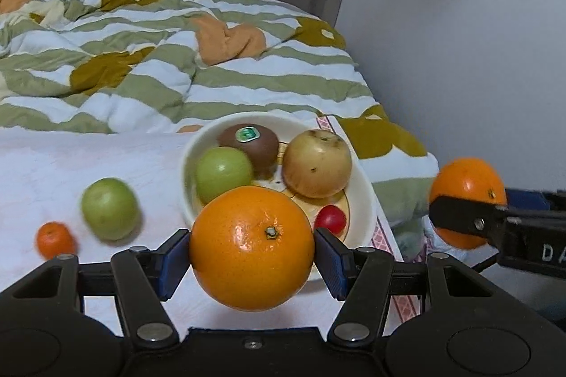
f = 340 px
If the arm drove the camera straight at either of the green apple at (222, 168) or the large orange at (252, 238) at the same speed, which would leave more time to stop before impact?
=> the green apple
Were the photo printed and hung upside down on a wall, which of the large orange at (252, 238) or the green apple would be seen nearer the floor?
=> the green apple
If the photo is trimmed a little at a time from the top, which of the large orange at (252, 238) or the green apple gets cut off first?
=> the green apple
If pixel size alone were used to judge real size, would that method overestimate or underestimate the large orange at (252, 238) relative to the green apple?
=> overestimate
